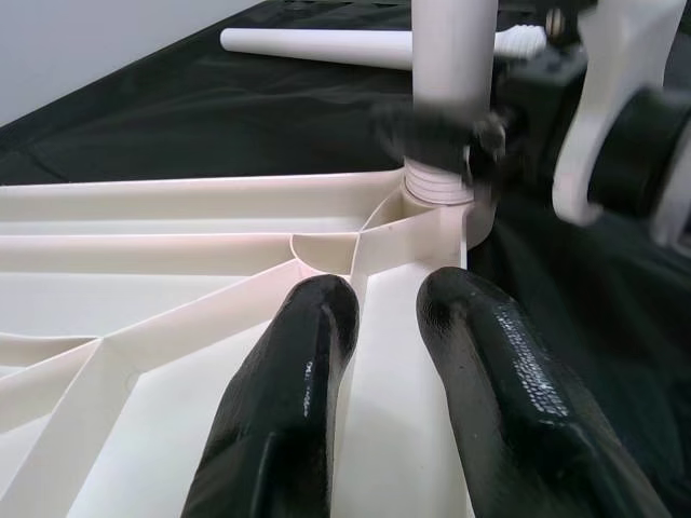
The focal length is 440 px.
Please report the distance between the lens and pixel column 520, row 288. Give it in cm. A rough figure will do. About 21 cm.
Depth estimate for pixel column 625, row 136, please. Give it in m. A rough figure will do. About 0.13 m.
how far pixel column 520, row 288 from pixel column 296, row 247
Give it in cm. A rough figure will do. About 11 cm.
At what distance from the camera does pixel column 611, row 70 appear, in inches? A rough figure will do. About 5 in.
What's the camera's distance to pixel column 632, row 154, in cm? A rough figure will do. About 13 cm.
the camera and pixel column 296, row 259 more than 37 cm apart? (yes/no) No.
